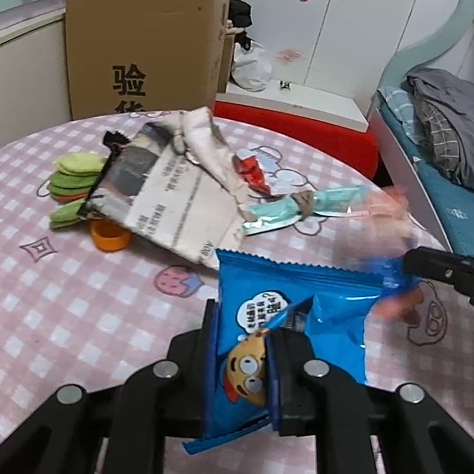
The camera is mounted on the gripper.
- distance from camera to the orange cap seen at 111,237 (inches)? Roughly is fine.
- 8 in.
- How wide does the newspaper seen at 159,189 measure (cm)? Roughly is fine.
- 10 cm.
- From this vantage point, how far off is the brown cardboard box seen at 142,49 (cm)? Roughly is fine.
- 73 cm.
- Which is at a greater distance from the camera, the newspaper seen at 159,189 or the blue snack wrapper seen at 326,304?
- The newspaper.
